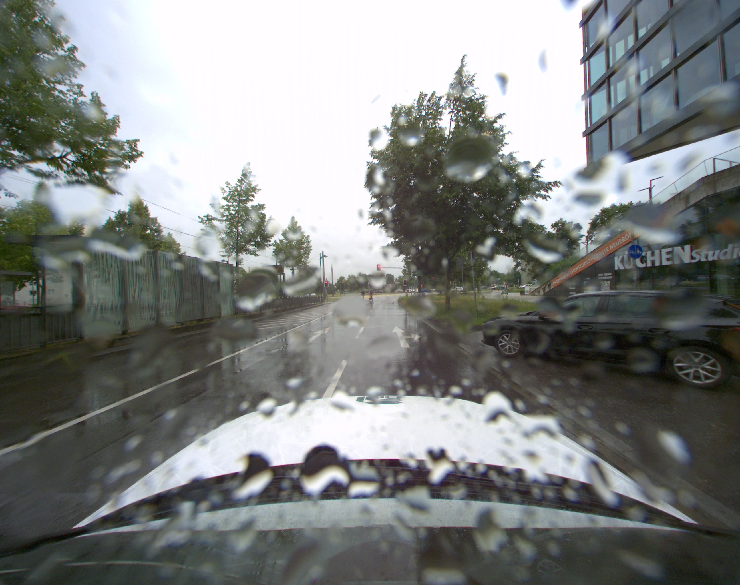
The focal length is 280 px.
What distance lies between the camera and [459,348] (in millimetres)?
7050

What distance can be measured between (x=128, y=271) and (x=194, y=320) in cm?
336

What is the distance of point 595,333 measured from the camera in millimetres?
4882

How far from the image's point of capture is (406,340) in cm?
849

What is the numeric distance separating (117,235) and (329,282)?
27.9 m

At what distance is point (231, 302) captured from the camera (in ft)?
46.7

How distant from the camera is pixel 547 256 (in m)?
63.6

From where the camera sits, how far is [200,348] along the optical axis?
11679 millimetres

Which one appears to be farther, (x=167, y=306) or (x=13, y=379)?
(x=167, y=306)

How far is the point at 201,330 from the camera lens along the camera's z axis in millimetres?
10953

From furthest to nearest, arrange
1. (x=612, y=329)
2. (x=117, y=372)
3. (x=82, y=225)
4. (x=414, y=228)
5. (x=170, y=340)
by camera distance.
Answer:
1. (x=82, y=225)
2. (x=414, y=228)
3. (x=170, y=340)
4. (x=117, y=372)
5. (x=612, y=329)

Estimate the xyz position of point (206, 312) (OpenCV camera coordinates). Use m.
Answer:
(-7.36, 0.91, 12.11)

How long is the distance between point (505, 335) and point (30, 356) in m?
10.1

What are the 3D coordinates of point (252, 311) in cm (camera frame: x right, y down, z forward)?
(-720, 120, 1620)

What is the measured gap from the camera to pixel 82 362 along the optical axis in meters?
6.36

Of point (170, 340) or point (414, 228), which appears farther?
point (414, 228)

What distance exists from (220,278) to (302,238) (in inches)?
501

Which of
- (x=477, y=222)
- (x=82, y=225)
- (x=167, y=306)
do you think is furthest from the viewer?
(x=82, y=225)

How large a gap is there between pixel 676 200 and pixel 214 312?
2503 centimetres

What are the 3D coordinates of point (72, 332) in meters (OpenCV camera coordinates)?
(-7.43, 1.00, 6.79)

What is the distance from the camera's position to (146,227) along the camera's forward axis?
36.2 metres

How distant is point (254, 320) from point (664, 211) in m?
24.3

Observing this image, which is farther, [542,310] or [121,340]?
[121,340]
